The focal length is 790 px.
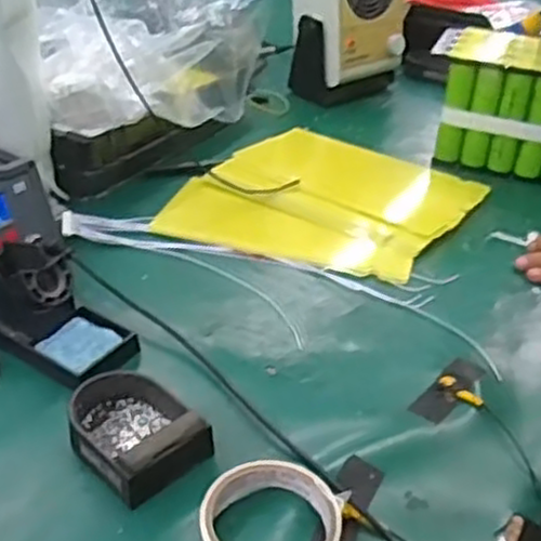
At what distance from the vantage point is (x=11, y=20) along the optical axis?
0.741 metres

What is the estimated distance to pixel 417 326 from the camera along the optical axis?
2.343ft

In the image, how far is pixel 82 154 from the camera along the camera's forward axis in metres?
0.865

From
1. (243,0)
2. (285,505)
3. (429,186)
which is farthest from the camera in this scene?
(429,186)

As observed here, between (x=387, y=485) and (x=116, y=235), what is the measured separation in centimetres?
39.2

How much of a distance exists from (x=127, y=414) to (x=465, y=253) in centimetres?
41.6

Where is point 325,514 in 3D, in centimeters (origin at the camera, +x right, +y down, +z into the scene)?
(3.6, 16.3, 52.7)

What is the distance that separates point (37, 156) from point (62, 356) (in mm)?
260

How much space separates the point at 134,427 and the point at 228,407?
0.263 ft

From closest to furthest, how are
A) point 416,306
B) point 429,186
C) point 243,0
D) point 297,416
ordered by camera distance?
point 297,416 → point 416,306 → point 243,0 → point 429,186

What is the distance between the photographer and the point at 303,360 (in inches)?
26.30

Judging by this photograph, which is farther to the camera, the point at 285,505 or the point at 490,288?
the point at 490,288

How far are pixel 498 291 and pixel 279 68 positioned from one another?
0.661 meters

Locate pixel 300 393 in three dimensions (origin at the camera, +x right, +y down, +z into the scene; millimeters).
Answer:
(24, 99, 637)

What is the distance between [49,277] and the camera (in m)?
0.651

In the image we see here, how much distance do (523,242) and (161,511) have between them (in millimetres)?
505

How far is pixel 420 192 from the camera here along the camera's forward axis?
958 millimetres

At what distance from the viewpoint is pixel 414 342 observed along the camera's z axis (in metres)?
0.695

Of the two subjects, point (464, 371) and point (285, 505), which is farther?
point (464, 371)

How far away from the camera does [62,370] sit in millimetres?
636

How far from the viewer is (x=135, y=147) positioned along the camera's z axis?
906 millimetres

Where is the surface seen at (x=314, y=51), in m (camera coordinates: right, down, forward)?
(0.062, -0.312, 1.140)

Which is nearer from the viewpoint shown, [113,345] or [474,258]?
[113,345]
